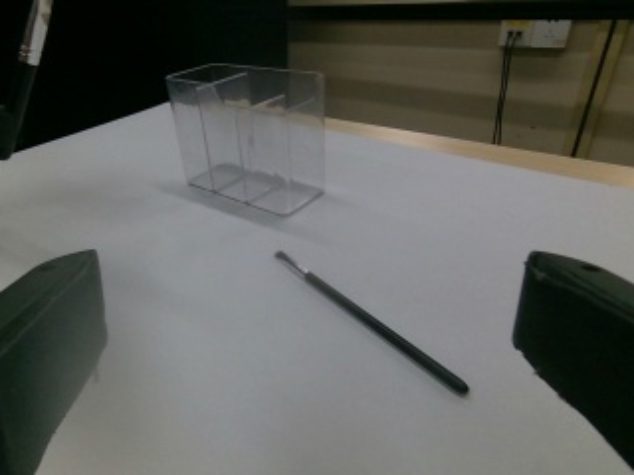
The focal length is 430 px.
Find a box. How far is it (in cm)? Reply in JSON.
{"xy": [266, 145], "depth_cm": 31.8}
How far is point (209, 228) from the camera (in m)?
0.342
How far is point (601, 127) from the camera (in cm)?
121.0
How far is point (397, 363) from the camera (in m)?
0.213
